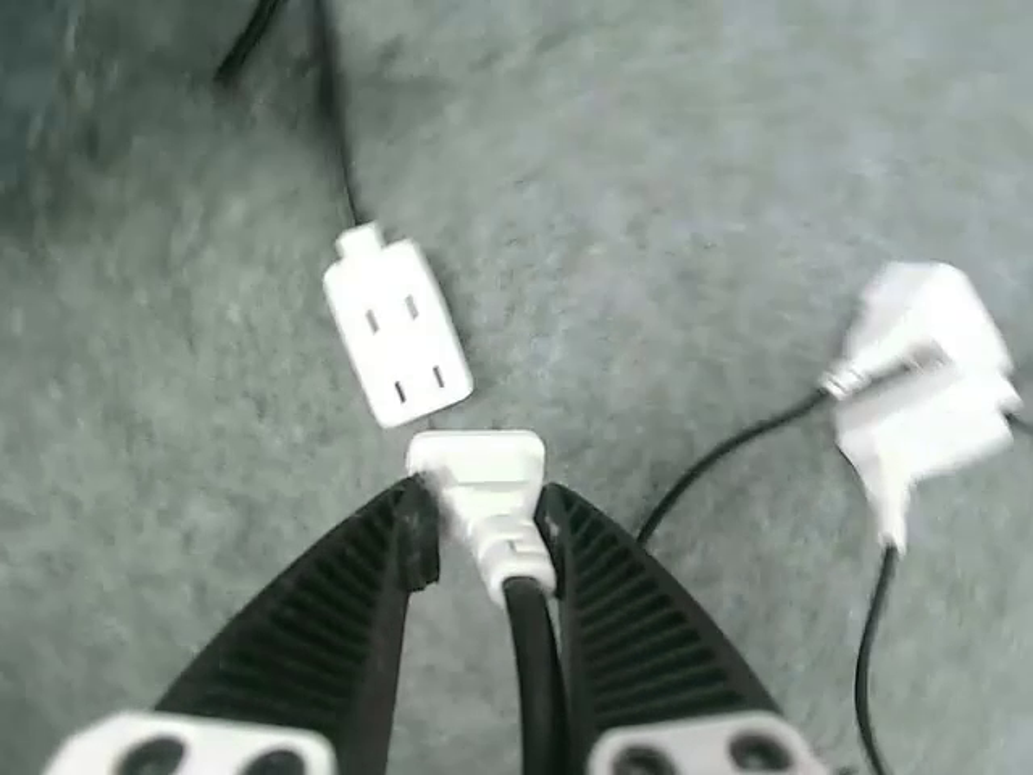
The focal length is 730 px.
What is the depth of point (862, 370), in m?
0.253
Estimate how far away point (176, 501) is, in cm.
21.8
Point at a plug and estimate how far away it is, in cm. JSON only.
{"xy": [384, 297], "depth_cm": 21.2}
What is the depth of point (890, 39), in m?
0.258
